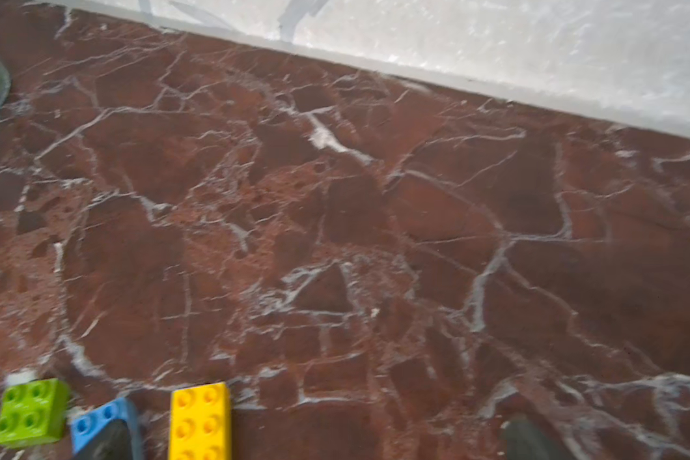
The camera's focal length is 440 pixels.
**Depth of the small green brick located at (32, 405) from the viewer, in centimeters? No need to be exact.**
28

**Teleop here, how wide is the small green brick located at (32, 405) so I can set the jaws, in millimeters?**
39

